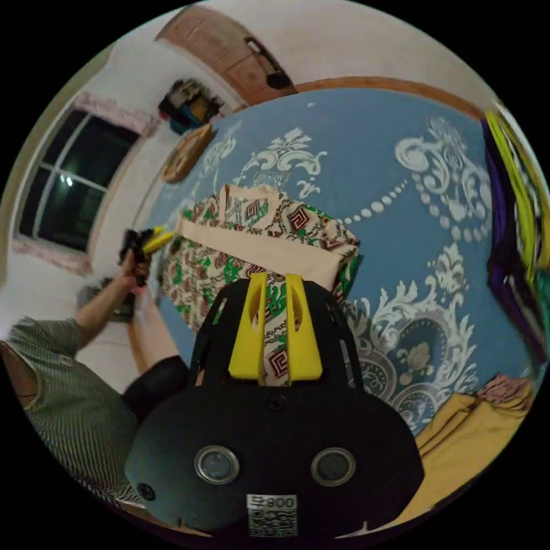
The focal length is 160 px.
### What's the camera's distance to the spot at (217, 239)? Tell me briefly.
The spot at (217, 239) sits 48.2 cm from the camera.

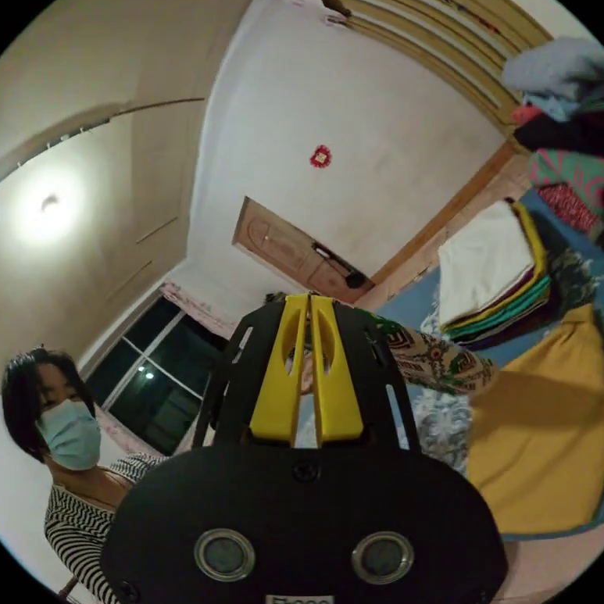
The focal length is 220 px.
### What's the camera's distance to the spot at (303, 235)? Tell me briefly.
The spot at (303, 235) sits 389.0 cm from the camera.

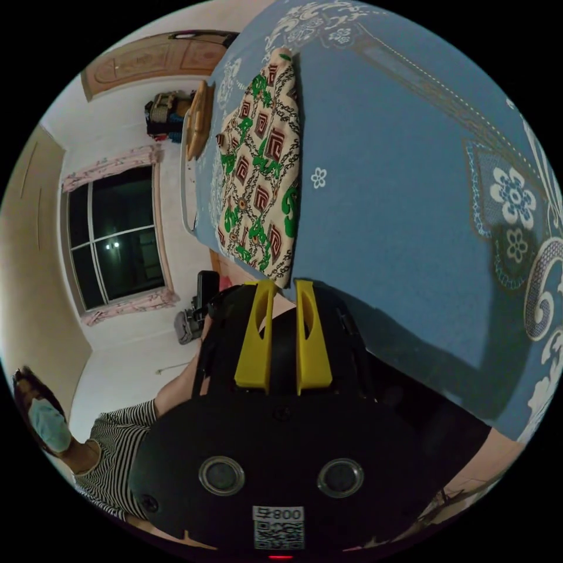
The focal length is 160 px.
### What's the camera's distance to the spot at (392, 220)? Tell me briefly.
The spot at (392, 220) sits 13.6 cm from the camera.

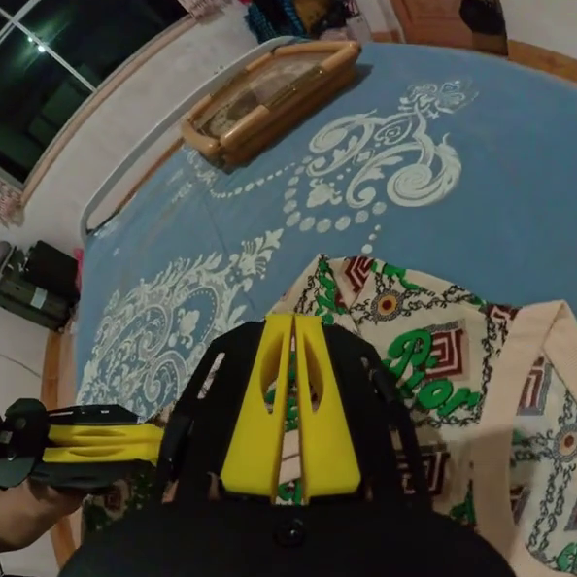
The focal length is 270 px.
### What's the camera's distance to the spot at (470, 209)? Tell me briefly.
The spot at (470, 209) sits 28.1 cm from the camera.

